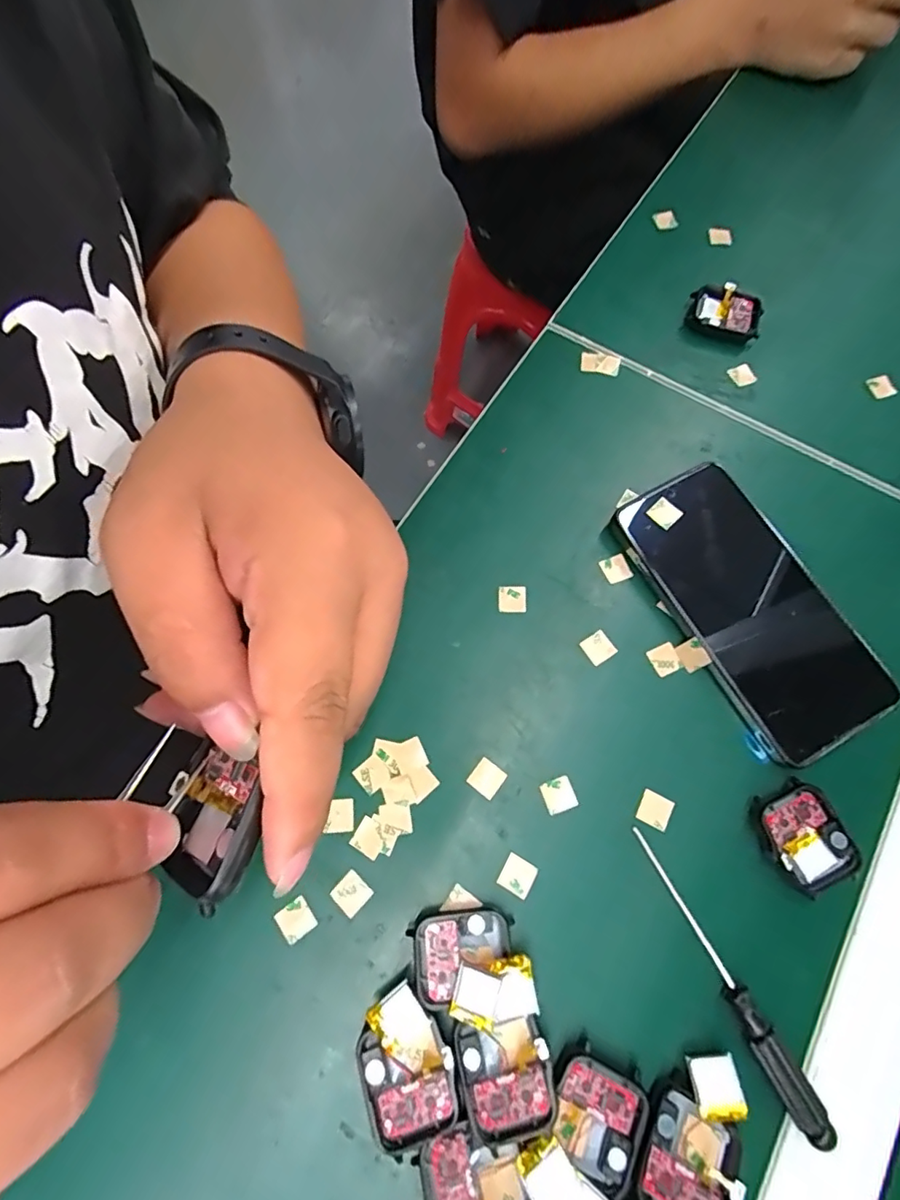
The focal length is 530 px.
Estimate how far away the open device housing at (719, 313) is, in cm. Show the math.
Edges: (690, 297), (762, 315)
Real size parallel to the image plane ≈ 5.1 cm
Size in pixels = √((762 − 690)² + (315 − 297)²) = 74 px
Depth = focal length × real size ÷ size in pixels = 530 × 5.1 ÷ 74 = 36.5 cm
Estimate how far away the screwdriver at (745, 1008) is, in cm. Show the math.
Edges: (631, 831), (834, 1149)
Real size parallel to the image plane ≈ 17.0 cm
Size in pixels = √((834 − 631)² + (1149 − 831)²) = 377 px
Depth = focal length × real size ÷ size in pixels = 530 × 17.0 ÷ 377 = 23.9 cm
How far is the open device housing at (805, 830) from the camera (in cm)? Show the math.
Edges: (776, 793), (834, 884)
Real size parallel to the image plane ≈ 5.2 cm
Size in pixels = √((834 − 776)² + (884 − 793)²) = 108 px
Depth = focal length × real size ÷ size in pixels = 530 × 5.2 ÷ 108 = 25.5 cm
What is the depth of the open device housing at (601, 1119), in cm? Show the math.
Edges: (573, 1042), (627, 1199)
Real size parallel to the image plane ≈ 6.8 cm
Size in pixels = √((627 − 573)² + (1199 − 1042)²) = 166 px
Depth = focal length × real size ÷ size in pixels = 530 × 6.8 ÷ 166 = 21.7 cm
